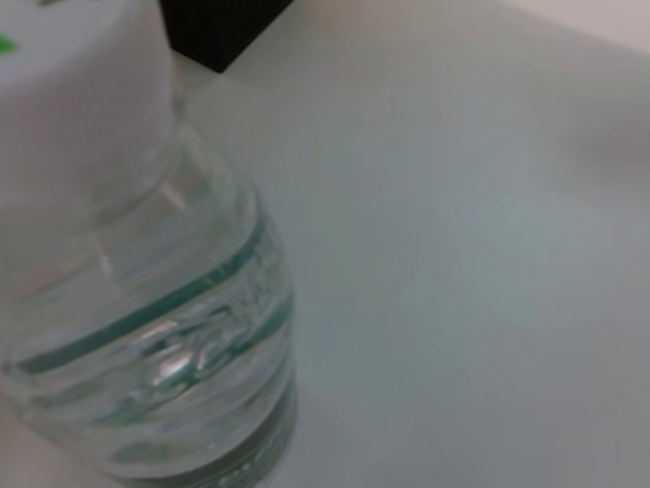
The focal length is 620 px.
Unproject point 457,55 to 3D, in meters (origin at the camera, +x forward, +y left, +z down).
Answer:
(0.352, -0.079, -0.108)

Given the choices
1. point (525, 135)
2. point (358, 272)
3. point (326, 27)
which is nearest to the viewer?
point (358, 272)

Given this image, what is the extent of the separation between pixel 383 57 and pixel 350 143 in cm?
6.4

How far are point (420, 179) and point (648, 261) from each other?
0.362ft

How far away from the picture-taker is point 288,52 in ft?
1.176

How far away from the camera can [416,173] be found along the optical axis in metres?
0.314

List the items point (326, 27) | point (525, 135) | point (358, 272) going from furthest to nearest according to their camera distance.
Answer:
1. point (326, 27)
2. point (525, 135)
3. point (358, 272)

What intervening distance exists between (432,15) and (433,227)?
14.5 cm

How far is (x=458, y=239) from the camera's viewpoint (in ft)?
0.968

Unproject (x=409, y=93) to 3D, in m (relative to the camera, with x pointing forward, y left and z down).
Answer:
(0.341, -0.050, -0.085)

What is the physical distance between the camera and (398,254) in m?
0.292

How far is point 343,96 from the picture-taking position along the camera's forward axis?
0.341 metres

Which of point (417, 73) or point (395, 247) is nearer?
point (395, 247)

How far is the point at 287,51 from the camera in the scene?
0.359 meters

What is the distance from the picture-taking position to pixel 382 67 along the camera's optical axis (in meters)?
0.350

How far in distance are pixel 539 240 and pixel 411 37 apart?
0.145 m

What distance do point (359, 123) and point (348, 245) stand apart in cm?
7.5

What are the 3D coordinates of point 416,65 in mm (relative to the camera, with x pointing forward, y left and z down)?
(350, -56, -102)

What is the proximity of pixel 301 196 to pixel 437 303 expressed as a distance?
86 millimetres

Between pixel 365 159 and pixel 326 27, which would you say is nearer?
pixel 365 159

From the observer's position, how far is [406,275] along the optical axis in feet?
0.939

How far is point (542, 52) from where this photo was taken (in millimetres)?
350

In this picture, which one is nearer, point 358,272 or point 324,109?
point 358,272
